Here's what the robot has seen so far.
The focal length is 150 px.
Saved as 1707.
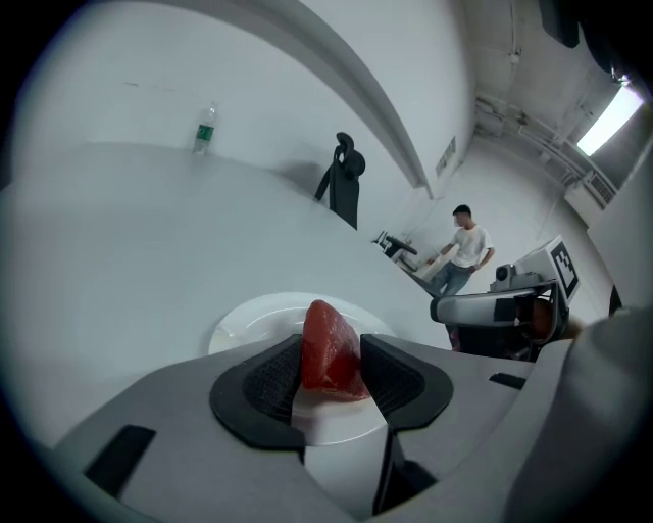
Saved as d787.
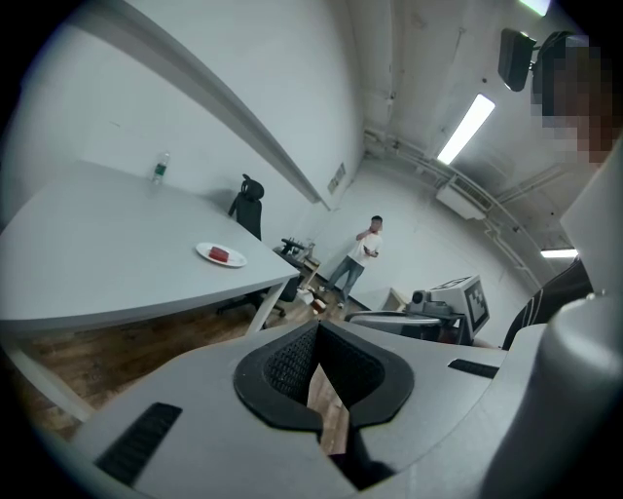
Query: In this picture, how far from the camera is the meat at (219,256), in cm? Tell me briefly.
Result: 42.2 cm, roughly.
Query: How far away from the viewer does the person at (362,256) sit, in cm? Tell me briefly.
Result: Approximately 265.5 cm.
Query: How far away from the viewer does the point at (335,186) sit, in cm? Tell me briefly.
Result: Close to 265.7 cm.
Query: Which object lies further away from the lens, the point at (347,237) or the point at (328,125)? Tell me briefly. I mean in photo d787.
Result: That's the point at (347,237).
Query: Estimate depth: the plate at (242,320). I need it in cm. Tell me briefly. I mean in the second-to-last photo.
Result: Depth: 10.3 cm.
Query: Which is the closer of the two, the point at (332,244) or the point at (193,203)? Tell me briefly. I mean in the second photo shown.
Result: Should be the point at (193,203).
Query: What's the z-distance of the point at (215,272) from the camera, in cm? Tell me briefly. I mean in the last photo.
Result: Roughly 37.2 cm from the viewpoint.
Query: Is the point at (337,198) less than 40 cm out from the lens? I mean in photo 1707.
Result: No
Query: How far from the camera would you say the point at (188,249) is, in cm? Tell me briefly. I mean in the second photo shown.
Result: The point at (188,249) sits about 37.0 cm away.
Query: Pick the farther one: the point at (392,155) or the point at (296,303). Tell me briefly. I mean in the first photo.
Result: The point at (392,155) is farther.
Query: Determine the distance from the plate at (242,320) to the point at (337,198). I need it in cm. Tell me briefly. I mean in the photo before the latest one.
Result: Roughly 58.6 cm.
